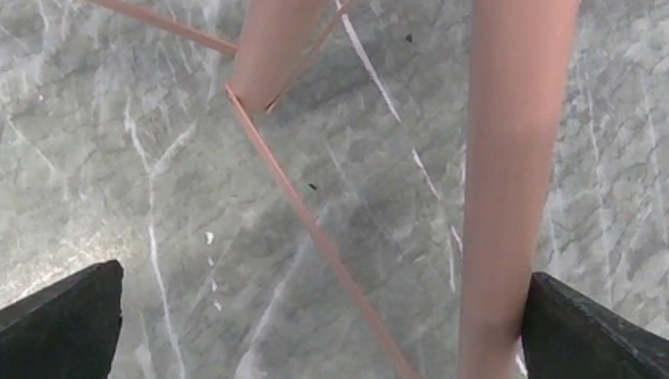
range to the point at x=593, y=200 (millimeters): 337
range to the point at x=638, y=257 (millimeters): 339
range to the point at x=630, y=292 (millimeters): 336
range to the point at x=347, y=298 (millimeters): 306
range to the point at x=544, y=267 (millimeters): 327
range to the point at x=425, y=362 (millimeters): 310
